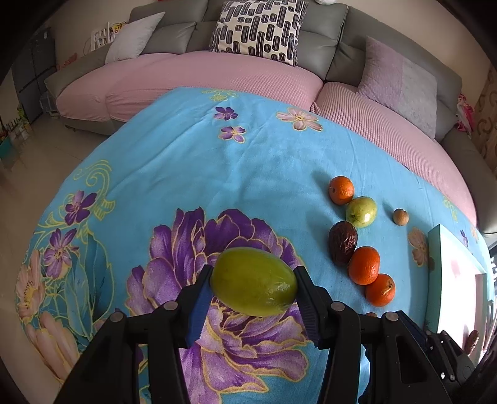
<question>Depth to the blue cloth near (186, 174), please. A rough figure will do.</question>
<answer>About 21cm.</answer>
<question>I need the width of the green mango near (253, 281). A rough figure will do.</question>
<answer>Best guess: 5cm.</answer>
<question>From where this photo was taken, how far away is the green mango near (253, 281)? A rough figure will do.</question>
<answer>9cm.</answer>
